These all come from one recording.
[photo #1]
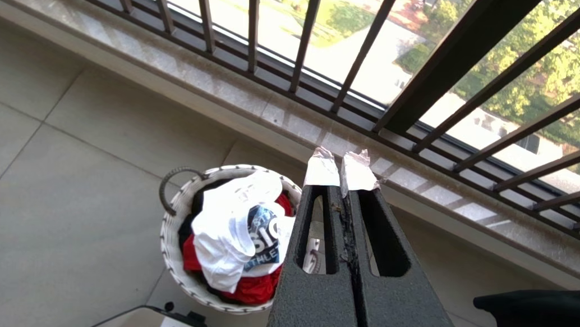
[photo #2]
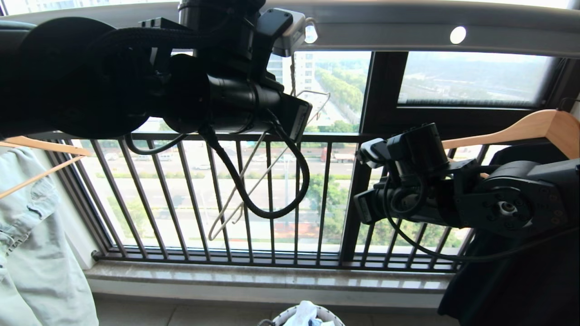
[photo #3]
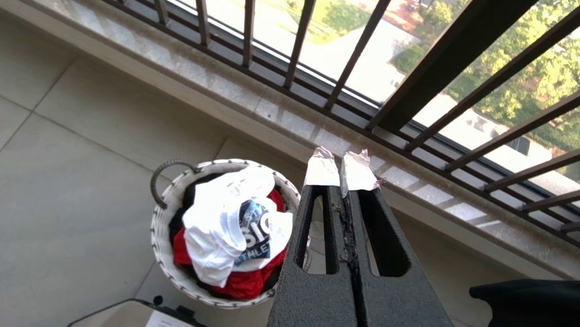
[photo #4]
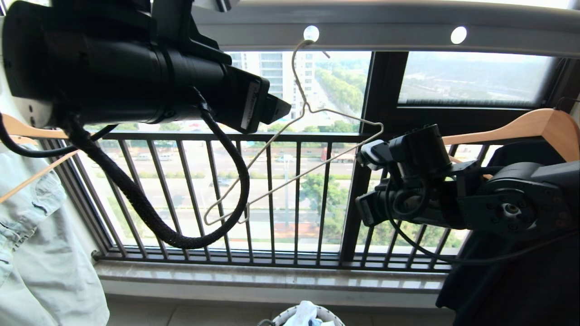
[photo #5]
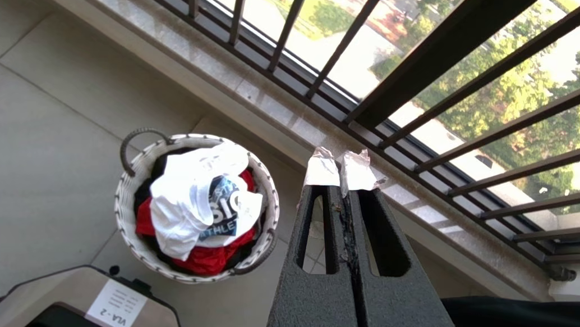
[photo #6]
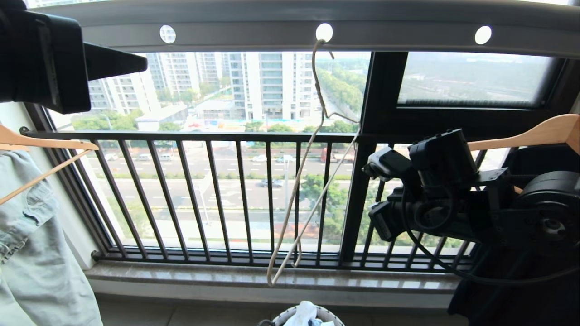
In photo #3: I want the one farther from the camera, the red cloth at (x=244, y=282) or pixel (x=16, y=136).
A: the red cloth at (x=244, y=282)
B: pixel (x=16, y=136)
B: pixel (x=16, y=136)
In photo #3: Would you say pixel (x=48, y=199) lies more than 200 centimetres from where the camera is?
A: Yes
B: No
B: No
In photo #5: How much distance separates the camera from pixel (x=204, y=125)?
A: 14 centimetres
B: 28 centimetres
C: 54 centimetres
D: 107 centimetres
D: 107 centimetres
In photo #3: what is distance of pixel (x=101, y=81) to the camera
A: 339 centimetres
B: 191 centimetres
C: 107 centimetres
C: 107 centimetres
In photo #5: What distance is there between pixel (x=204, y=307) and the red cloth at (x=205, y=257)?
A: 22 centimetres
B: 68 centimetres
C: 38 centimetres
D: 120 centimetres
C: 38 centimetres
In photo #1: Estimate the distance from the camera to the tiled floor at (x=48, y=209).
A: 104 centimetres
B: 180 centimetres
A: 104 centimetres
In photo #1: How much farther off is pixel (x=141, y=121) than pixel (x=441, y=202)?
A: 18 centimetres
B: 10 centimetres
A: 18 centimetres
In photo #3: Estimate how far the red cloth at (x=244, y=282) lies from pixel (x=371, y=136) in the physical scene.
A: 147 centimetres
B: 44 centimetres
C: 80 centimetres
B: 44 centimetres
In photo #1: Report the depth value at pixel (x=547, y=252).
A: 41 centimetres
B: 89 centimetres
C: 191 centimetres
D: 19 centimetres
B: 89 centimetres
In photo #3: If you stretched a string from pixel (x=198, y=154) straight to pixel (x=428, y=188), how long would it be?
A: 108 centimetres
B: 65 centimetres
B: 65 centimetres
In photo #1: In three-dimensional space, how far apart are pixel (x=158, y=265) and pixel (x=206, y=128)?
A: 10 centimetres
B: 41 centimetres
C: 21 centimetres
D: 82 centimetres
B: 41 centimetres
